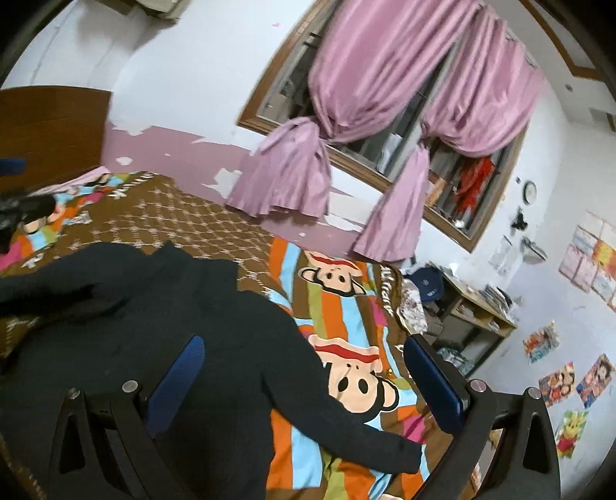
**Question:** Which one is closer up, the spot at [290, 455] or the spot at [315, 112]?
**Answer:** the spot at [290, 455]

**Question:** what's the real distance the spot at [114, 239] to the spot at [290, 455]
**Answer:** Roughly 0.683 m in a straight line.

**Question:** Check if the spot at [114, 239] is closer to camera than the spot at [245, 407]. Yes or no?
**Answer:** no

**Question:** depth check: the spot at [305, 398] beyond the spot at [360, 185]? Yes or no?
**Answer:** no

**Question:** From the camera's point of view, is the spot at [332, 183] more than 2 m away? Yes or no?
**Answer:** no

